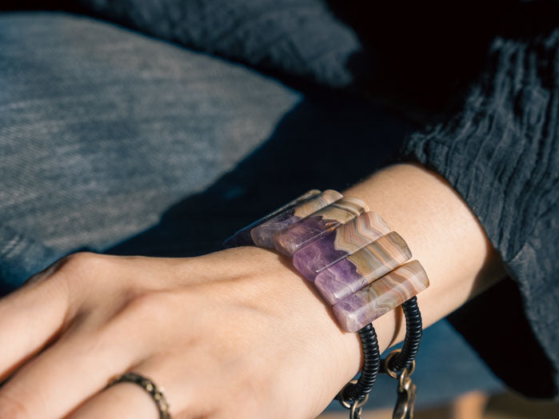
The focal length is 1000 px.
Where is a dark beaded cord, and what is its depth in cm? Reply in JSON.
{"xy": [367, 366], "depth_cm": 29.6}
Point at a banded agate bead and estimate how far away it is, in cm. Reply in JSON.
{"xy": [361, 267], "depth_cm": 29.2}
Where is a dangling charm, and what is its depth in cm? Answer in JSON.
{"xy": [402, 390], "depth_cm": 31.4}
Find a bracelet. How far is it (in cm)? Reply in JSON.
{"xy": [353, 286], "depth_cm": 28.9}
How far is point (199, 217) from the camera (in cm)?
36.4
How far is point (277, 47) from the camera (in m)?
0.42
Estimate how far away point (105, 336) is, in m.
0.26
